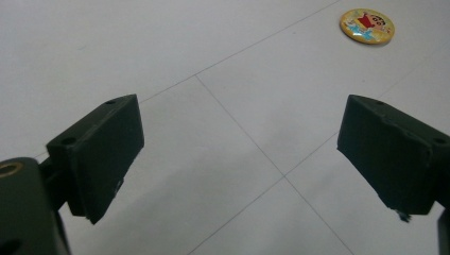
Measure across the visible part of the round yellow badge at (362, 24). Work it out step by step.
True span ≈ 4.2 cm
Edges: (342, 18), (392, 34)
Apparent span = √((392 - 342)² + (34 - 18)²) = 52 px
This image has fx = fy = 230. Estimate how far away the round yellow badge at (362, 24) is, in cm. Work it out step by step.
Depth = focal length · true span / apparent span = 230 · 4.2 / 52 = 18.6 cm
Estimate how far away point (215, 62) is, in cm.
17.4
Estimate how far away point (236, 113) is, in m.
0.15
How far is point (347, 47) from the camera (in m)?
0.19
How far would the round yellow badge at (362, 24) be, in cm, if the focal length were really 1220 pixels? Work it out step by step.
Depth = focal length · true span / apparent span = 1220 · 4.2 / 52 = 98.5 cm
